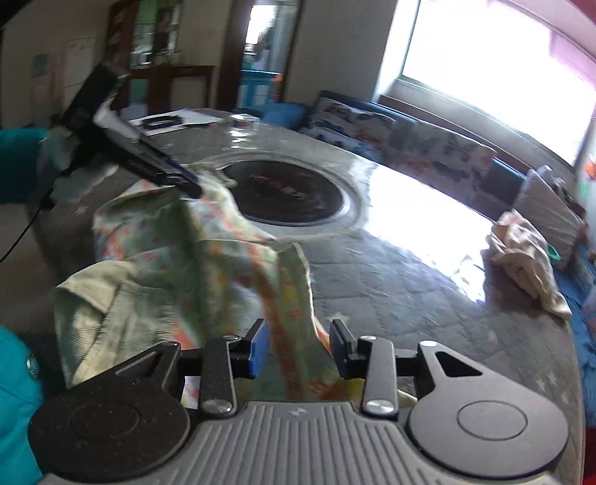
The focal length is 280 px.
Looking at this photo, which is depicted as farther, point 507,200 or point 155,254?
point 507,200

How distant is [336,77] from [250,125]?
62.45 inches

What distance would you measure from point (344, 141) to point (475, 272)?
1.55 meters

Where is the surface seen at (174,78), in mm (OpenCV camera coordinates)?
(-1433, -2079, 2458)

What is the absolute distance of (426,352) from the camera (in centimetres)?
8.1

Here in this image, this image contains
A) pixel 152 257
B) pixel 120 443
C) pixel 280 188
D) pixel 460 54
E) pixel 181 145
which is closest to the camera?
pixel 120 443

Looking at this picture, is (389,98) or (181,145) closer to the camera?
(181,145)

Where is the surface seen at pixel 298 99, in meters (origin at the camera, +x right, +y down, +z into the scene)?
(-0.004, -1.347, 2.053)

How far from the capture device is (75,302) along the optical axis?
0.565 feet

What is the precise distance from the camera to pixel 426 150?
1583 millimetres

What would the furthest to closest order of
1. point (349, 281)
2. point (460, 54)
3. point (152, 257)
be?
1. point (460, 54)
2. point (349, 281)
3. point (152, 257)

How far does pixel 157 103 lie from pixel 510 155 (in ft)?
12.01

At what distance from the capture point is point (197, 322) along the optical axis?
208 mm

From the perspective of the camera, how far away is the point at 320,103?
1.82m

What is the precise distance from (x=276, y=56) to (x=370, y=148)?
3.08 m

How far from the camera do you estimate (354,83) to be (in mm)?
1796

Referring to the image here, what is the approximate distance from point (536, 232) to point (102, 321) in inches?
28.51

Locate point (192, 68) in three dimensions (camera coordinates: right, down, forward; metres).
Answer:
(-1.098, -1.968, 2.203)

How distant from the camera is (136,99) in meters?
3.47

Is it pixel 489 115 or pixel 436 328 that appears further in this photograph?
pixel 489 115

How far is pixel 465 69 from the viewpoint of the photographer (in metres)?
1.78

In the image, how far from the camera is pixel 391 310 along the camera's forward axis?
0.891ft

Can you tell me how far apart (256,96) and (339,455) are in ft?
12.61
